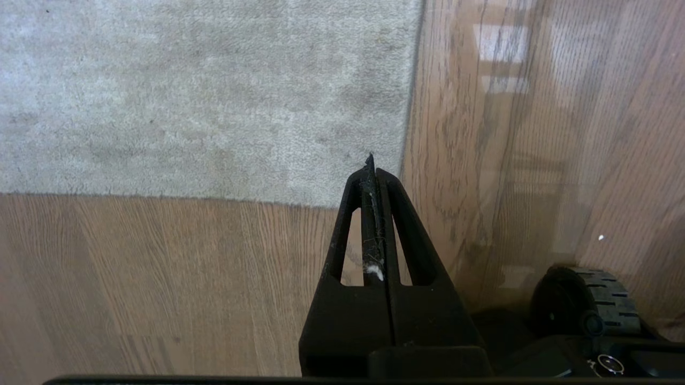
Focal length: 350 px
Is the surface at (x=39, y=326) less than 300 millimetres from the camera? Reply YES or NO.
NO
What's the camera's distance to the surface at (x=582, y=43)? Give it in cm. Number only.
41.0
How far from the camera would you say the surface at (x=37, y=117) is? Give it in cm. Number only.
46.8
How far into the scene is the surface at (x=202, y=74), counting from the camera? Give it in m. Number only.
0.430
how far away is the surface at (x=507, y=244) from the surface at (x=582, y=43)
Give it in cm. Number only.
28.2
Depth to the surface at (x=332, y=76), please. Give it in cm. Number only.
41.9
